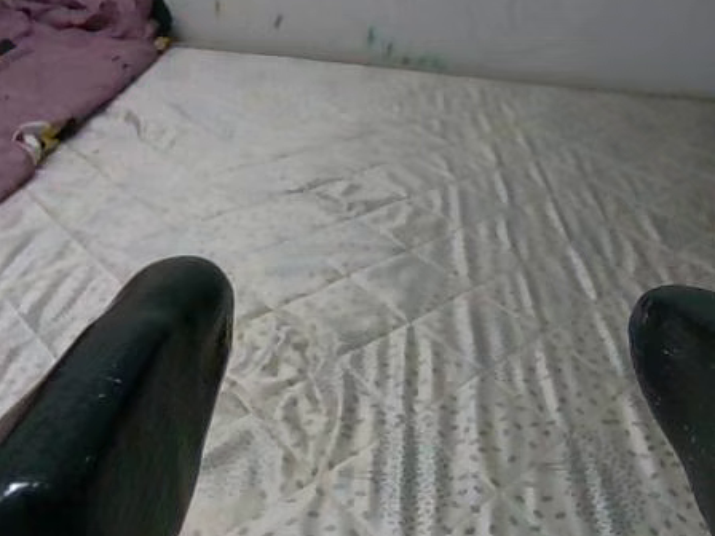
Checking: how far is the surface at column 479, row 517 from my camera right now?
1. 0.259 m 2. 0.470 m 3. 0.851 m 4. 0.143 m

2

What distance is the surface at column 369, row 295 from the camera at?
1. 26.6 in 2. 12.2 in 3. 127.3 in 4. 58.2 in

1

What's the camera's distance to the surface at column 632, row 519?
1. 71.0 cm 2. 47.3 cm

2

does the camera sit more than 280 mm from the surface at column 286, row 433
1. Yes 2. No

1

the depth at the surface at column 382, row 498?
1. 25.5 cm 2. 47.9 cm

2

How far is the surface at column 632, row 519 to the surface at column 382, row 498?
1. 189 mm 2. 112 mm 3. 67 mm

1

